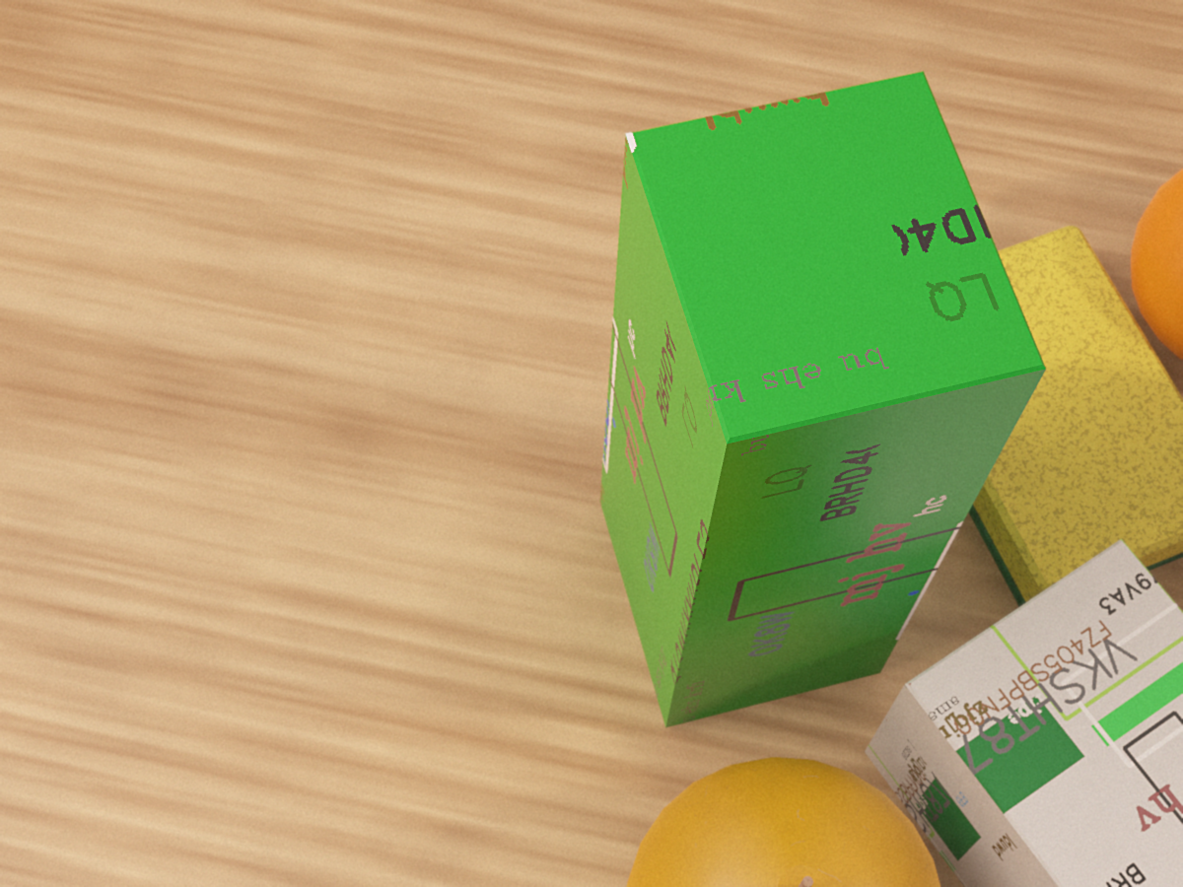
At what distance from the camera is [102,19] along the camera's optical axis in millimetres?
643

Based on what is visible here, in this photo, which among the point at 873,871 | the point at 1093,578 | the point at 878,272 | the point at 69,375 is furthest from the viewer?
the point at 69,375

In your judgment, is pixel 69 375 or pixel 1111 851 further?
pixel 69 375

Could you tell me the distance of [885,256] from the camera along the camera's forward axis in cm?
37.6

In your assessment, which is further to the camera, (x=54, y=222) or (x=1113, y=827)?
(x=54, y=222)

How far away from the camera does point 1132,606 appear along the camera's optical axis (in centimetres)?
48.8

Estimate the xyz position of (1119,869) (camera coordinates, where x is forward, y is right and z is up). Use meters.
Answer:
(0.459, 0.132, -0.107)

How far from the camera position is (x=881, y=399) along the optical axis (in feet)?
1.190

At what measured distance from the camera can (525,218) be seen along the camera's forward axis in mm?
613

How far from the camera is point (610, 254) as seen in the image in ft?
1.996

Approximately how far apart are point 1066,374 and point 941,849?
0.495 ft

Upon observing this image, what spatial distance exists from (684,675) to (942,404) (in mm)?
152

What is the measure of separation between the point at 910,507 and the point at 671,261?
0.089 meters

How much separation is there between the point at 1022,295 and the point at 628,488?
6.18 inches

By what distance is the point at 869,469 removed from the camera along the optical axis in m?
0.392

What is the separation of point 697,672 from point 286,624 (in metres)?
0.133

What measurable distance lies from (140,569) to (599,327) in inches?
6.44

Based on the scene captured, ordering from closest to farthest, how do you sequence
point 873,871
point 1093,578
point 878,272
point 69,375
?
1. point 878,272
2. point 873,871
3. point 1093,578
4. point 69,375

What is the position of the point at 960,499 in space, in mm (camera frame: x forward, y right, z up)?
(425, 85, -13)

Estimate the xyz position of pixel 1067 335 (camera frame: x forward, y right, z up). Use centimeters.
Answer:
(57.1, 14.8, 3.4)

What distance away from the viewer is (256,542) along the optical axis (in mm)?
563

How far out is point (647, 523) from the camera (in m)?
0.484
